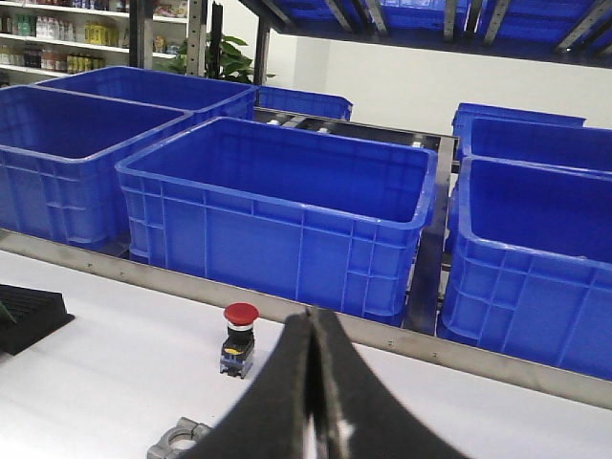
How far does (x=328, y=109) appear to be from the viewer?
2150 mm

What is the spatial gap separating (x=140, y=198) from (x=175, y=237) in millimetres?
73

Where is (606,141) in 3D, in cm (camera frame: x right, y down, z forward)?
(65.9, -16.8, 103.1)

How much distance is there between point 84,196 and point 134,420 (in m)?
0.361

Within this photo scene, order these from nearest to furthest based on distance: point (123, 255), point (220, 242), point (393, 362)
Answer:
point (393, 362), point (220, 242), point (123, 255)

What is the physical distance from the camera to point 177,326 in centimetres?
62.4

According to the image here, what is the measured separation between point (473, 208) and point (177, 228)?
1.670 ft

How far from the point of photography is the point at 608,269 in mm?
502

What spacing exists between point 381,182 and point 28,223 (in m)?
0.595

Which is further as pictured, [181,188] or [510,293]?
[181,188]

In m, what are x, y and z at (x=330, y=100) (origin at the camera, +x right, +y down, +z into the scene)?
(0.124, -0.537, 2.148)

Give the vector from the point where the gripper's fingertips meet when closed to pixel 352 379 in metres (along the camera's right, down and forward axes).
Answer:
(0.006, -0.004, -0.035)

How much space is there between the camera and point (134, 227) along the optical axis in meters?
0.693

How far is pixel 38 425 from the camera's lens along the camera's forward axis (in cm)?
44.6

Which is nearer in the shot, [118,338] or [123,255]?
[118,338]

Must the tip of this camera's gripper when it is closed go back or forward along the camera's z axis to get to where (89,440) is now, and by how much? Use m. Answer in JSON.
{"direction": "forward", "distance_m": 0.319}

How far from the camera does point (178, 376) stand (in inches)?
20.94

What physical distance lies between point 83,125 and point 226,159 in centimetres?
33.7

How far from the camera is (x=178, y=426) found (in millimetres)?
448

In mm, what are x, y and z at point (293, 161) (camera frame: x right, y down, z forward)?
(-19, -110, 904)

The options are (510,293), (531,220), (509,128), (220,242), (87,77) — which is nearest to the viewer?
(510,293)

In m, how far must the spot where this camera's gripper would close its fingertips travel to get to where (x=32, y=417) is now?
0.455

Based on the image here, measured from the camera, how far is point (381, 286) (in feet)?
1.983

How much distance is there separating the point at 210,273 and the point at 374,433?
0.638 meters

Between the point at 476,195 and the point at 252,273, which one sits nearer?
the point at 252,273

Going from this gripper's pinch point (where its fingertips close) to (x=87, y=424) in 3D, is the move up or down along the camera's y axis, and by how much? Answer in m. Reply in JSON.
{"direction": "down", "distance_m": 0.164}

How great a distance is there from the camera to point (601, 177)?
760 millimetres
